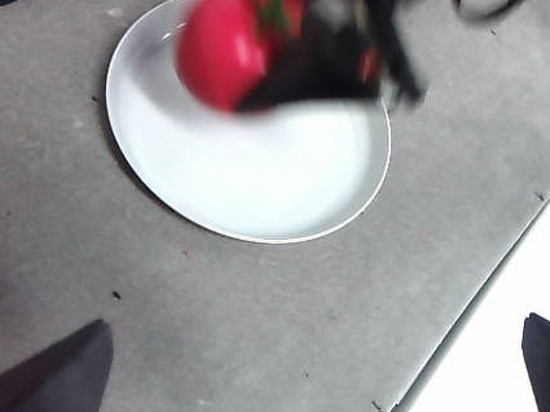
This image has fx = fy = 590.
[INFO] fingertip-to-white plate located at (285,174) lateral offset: 2.3 cm to the left
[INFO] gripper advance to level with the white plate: 25.5 cm
